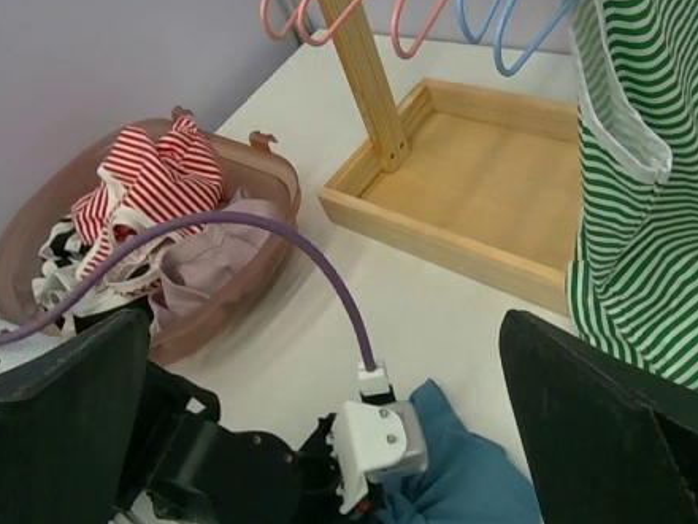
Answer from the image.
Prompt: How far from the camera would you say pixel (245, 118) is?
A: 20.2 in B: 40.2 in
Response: B: 40.2 in

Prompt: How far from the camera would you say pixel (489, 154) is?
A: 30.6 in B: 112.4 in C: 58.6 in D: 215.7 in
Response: A: 30.6 in

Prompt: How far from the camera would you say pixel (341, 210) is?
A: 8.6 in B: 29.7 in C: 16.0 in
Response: B: 29.7 in

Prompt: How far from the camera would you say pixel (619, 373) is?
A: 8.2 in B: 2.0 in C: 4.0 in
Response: C: 4.0 in

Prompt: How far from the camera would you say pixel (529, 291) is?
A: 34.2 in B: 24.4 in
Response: B: 24.4 in

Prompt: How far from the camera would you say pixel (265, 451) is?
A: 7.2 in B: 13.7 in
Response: B: 13.7 in

